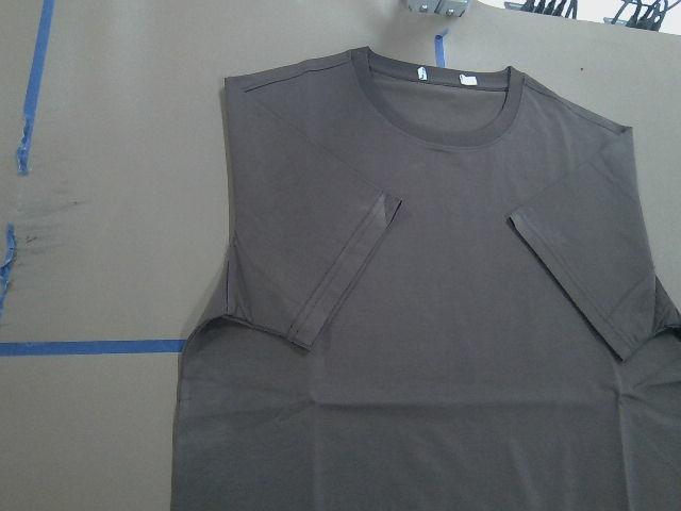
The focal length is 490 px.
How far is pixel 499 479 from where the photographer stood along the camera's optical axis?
411 mm

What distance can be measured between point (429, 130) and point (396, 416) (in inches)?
11.36

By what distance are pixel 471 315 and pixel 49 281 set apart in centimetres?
35.8

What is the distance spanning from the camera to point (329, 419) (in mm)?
399

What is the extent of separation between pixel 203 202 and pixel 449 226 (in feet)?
0.761

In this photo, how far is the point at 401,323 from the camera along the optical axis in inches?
17.27

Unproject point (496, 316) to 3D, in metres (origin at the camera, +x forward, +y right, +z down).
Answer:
(0.460, 0.144, 0.054)

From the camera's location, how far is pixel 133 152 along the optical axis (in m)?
0.441

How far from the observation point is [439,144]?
1.682 ft

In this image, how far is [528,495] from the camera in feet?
1.349

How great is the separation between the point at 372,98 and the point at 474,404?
1.034ft

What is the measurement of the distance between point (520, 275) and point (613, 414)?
0.150 metres

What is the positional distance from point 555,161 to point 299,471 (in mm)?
409

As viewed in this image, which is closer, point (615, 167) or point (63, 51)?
point (63, 51)

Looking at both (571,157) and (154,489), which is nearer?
(154,489)

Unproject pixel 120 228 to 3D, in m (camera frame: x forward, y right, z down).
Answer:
(0.416, -0.185, -0.025)

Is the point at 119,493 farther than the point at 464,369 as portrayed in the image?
No

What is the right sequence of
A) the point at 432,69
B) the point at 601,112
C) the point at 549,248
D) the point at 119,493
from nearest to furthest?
the point at 119,493 < the point at 549,248 < the point at 432,69 < the point at 601,112

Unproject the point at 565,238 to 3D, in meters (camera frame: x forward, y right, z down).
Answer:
(0.504, 0.229, -0.020)

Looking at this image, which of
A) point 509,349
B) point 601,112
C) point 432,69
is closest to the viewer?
point 509,349

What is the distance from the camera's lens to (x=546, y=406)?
0.440 meters

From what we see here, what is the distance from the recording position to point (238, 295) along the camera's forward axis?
1.366ft

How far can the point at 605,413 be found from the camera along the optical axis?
1.474ft
